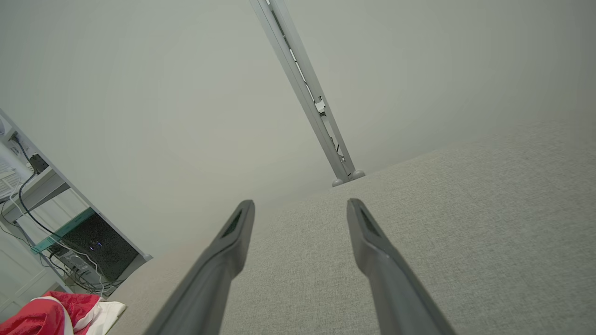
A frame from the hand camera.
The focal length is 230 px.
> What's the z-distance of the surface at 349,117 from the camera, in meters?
0.672 meters
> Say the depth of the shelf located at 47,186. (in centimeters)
104.8 centimeters
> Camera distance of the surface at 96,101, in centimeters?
72.7 centimeters
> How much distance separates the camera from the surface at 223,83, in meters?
0.658 meters
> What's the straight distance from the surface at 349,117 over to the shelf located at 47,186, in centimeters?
141.0 centimeters
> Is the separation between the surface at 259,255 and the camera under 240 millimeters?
No
